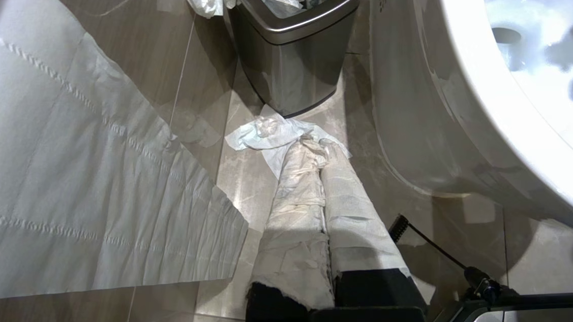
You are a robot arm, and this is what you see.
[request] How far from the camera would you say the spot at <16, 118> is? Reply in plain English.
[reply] Along the camera's viewing axis, the spot at <16, 118> is 10.8 cm out.
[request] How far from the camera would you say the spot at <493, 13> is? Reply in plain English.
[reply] Along the camera's viewing axis, the spot at <493, 13> is 54.1 cm out.
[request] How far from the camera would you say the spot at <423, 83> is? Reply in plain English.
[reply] Along the camera's viewing axis, the spot at <423, 83> is 48.1 cm out.
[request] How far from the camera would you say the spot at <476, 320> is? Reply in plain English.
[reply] Along the camera's viewing axis, the spot at <476, 320> is 40.7 cm out.
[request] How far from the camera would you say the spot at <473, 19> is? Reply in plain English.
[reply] Along the camera's viewing axis, the spot at <473, 19> is 30.5 cm out.
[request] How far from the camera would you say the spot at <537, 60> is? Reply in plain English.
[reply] Along the camera's viewing axis, the spot at <537, 60> is 51.1 cm out.
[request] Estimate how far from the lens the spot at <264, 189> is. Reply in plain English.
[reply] The depth of the spot at <264, 189> is 73.1 cm.
